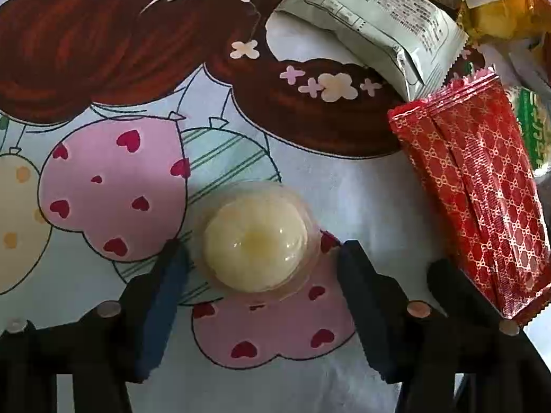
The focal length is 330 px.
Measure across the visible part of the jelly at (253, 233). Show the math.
True span: about 3.3 cm
Edges: (224, 199), (292, 278)
Apparent span = sqrt((292 - 224)^2 + (278 - 199)^2) = 104 px
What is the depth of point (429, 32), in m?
0.13
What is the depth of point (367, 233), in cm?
12.1
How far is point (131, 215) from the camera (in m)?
0.12
